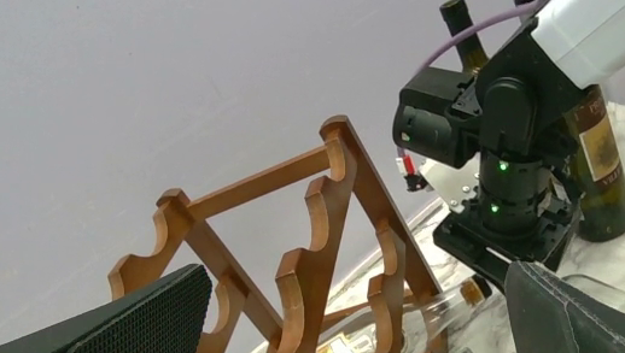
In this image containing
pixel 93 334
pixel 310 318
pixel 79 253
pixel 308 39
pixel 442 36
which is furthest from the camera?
pixel 442 36

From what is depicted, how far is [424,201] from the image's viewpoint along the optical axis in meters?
0.82

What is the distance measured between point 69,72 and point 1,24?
69 millimetres

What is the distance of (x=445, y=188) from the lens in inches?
19.17

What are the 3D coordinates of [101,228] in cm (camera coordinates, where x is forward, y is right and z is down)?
(63.3, -23.9, 6.1)

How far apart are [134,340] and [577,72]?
0.29 meters

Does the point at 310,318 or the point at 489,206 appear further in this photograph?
the point at 489,206

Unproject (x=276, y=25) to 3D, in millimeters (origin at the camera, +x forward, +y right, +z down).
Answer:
(677, -42, -188)

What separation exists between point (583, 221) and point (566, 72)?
309 mm

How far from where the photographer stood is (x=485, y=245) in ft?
1.48

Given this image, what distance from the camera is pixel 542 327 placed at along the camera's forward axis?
0.371 ft

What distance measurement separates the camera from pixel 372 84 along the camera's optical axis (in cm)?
74.9

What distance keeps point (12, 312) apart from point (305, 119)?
0.41 meters

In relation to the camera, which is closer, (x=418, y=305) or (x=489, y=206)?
(x=489, y=206)

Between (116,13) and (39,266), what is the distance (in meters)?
0.29

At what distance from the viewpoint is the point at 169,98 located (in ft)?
2.10

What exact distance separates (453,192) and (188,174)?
0.33 m

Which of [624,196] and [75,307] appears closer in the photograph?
[624,196]

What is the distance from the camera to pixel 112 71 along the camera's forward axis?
1.998 feet

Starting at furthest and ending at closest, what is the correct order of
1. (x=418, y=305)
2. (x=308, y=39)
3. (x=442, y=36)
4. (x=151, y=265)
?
1. (x=442, y=36)
2. (x=308, y=39)
3. (x=418, y=305)
4. (x=151, y=265)

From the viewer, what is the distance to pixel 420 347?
1.774ft

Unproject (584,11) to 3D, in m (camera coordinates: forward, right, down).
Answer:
(0.279, 0.152, -0.093)

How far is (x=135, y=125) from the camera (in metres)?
0.63
